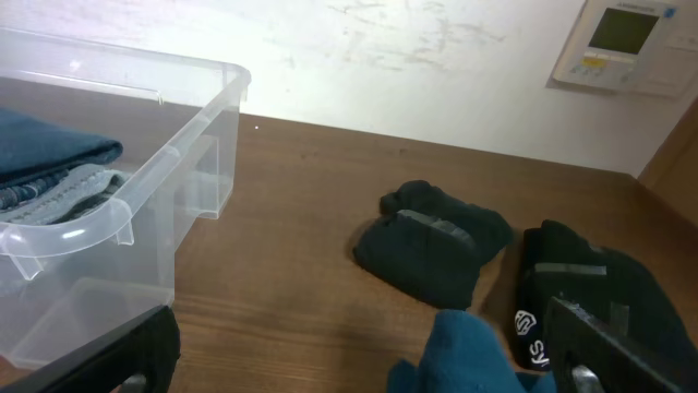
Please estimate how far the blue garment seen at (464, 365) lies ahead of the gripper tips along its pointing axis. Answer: 39 millimeters or so.
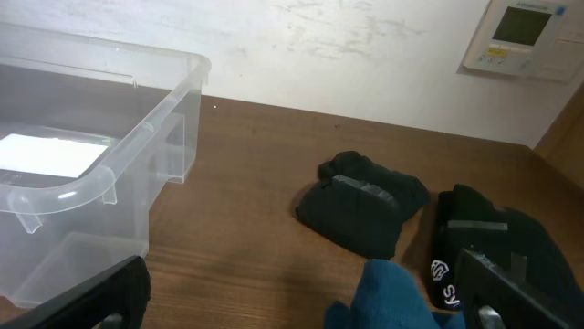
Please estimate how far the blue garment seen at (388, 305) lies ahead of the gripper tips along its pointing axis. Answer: 39 millimeters or so.
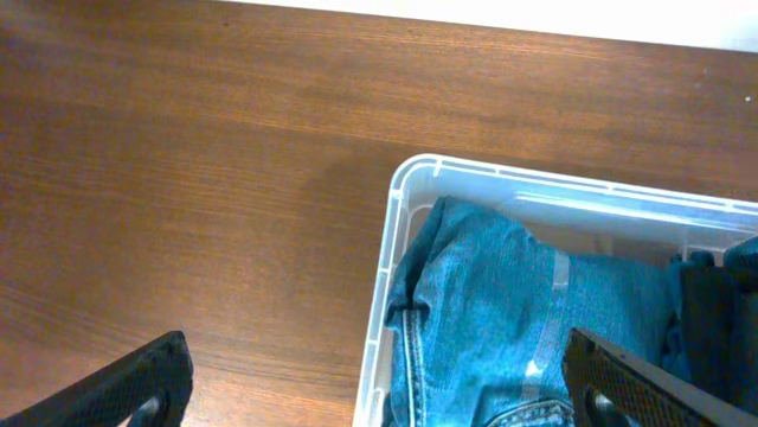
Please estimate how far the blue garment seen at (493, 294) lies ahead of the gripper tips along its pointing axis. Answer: 174 millimeters or so.
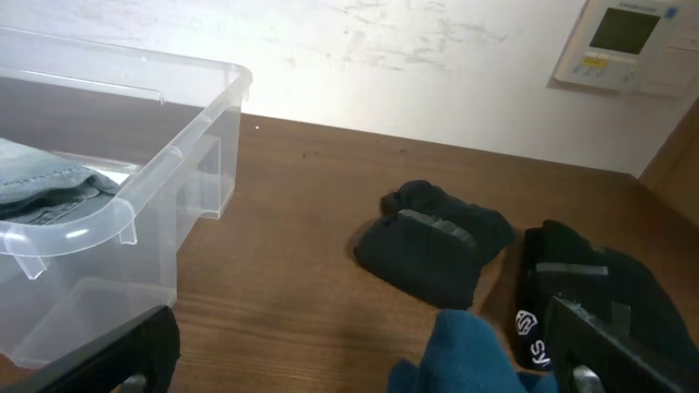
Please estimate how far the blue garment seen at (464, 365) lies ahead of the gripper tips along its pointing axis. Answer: 39 millimeters or so.
